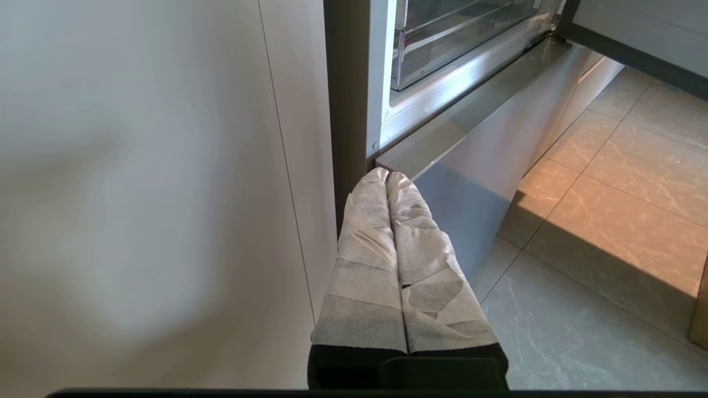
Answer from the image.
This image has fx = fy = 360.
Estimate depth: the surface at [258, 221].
From the viewpoint of this photo, the surface at [258, 221] is 0.369m away.
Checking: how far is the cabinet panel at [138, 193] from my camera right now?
The cabinet panel at [138, 193] appears at a camera distance of 0.251m.
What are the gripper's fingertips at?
the edge of a grey drawer or door
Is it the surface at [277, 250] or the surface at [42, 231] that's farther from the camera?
Of the surface at [277, 250] and the surface at [42, 231], the more remote from the camera is the surface at [277, 250].
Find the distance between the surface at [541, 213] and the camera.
Measured from the camera, the surface at [541, 213] is 1.435m away.
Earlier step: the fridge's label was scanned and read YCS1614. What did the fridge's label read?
YCS1614
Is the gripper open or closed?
closed
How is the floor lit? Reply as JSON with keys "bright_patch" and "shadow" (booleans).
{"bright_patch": true, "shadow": true}
